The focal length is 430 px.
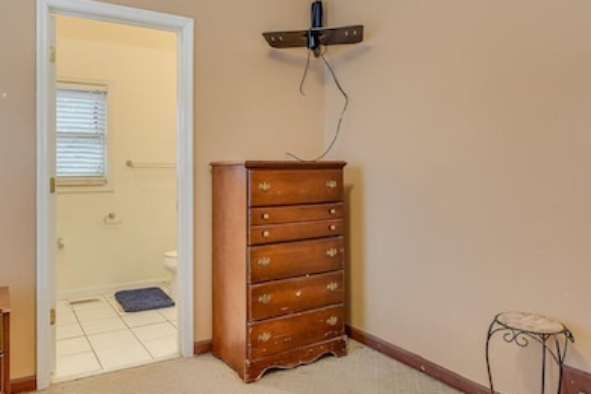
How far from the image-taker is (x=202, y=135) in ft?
8.40

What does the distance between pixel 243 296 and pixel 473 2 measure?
6.11ft

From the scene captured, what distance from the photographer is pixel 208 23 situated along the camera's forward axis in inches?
99.9

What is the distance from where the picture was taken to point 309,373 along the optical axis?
2.44m

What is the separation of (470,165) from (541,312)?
2.30ft

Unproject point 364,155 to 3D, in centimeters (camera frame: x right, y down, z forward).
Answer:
(42, -27, 280)

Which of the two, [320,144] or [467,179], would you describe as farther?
[320,144]

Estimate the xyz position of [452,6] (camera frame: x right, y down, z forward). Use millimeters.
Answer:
(779, -968, 2235)

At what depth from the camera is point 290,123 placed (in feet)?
9.56

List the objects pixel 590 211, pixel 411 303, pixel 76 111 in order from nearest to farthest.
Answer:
pixel 590 211 < pixel 411 303 < pixel 76 111

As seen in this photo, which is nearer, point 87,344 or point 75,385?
point 75,385

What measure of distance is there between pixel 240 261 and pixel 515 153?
141 cm

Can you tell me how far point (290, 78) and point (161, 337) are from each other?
195 cm

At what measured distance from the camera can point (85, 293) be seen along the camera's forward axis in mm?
3737

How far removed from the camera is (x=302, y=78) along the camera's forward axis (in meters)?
2.95

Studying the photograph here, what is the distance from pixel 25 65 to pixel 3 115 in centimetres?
27

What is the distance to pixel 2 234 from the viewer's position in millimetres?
1990

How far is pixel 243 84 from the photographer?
2703 millimetres

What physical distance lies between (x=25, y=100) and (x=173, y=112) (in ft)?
6.95

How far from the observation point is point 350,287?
2952 mm

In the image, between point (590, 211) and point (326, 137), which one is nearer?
point (590, 211)

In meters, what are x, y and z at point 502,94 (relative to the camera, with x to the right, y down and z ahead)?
(0.93, -0.48, 2.07)

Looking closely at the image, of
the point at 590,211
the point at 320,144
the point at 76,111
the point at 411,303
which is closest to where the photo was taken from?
the point at 590,211
